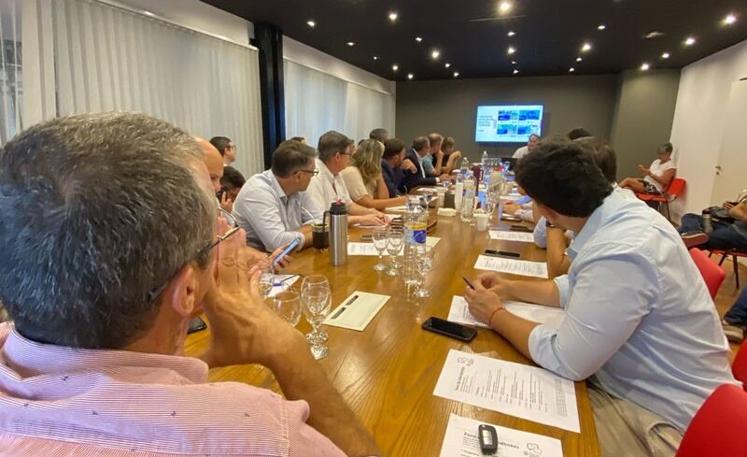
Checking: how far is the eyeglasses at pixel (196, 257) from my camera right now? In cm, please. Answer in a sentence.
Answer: The camera is 55.0 centimeters from the eyeglasses at pixel (196, 257).
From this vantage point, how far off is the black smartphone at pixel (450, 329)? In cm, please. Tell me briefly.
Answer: Somewhere near 104.0 centimeters.
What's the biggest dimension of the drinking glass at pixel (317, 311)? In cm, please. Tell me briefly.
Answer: Somewhere around 17.5 centimeters.
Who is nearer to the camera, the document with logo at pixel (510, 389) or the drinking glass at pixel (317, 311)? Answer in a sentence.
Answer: The document with logo is in front.
